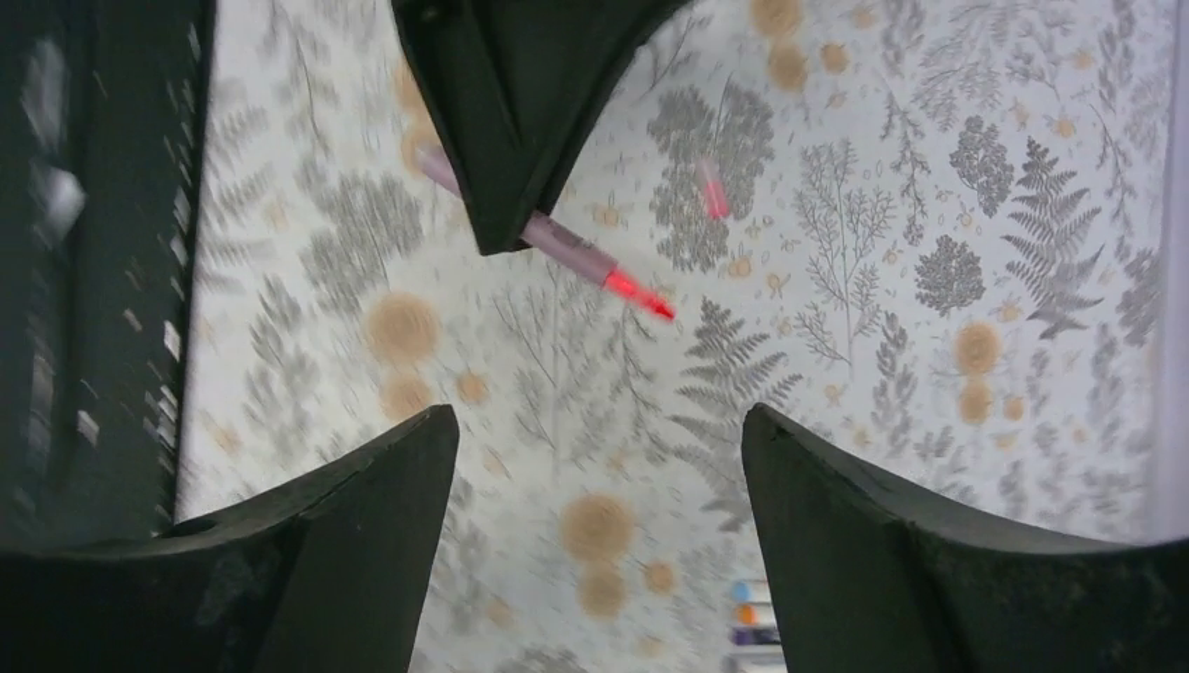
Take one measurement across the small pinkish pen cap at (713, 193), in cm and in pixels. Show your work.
Real span ≈ 4.1 cm
Edge pixels: (703, 157), (720, 218)
Span in pixels = sqrt((720 - 703)^2 + (218 - 157)^2) = 63 px
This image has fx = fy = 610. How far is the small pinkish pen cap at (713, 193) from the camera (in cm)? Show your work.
Distance = focal length * real span / span in pixels = 610 * 4.1 / 63 = 39.7 cm
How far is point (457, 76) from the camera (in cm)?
18.7
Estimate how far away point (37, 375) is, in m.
0.310
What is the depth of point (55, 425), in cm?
31.3
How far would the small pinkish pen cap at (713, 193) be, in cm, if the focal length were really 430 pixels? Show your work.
Distance = focal length * real span / span in pixels = 430 * 4.1 / 63 = 28.0 cm
